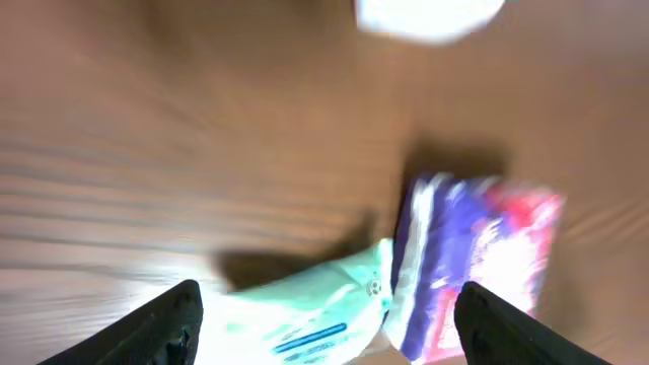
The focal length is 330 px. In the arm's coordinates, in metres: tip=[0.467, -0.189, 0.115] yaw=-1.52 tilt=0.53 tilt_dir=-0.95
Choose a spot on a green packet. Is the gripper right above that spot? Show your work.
Green packet: at (303, 326)
Going straight down, the gripper lands at: (237, 204)
Offset right in the image: about 0.028 m
Offset up in the image: about -0.067 m
Image right, in the arm's axes = (cos(yaw), sin(yaw)) = (cos(-1.52), sin(-1.52)) = (0.051, -0.999)
Image up, in the arm's axes = (-sin(yaw), cos(yaw)) = (0.999, 0.051)
Move = offset right * image right + offset up * image up = 0.028 * (0.051, -0.999) + (-0.067) * (0.999, 0.051) = (-0.066, -0.031) m
Goal = tip + move = (0.467, -0.189) + (-0.066, -0.031) = (0.401, -0.220) m
Length of the move = sqrt((-0.066)^2 + (-0.031)^2) = 0.073 m
Lined up (within 0.02 m)? 0.073 >= 0.02, so no
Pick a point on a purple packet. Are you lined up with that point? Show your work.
Purple packet: at (477, 265)
Going straight down, the gripper lands at: (237, 204)
Offset right in the image: about 0.142 m
Offset up in the image: about -0.041 m
Image right, in the arm's axes = (cos(yaw), sin(yaw)) = (cos(-1.52), sin(-1.52)) = (0.051, -0.999)
Image up, in the arm's axes = (-sin(yaw), cos(yaw)) = (0.999, 0.051)
Move = offset right * image right + offset up * image up = 0.142 * (0.051, -0.999) + (-0.041) * (0.999, 0.051) = (-0.034, -0.144) m
Goal = tip + move = (0.467, -0.189) + (-0.034, -0.144) = (0.433, -0.333) m
Length of the move = sqrt((-0.034)^2 + (-0.144)^2) = 0.148 m
Lined up (within 0.02 m)? 0.148 >= 0.02, so no
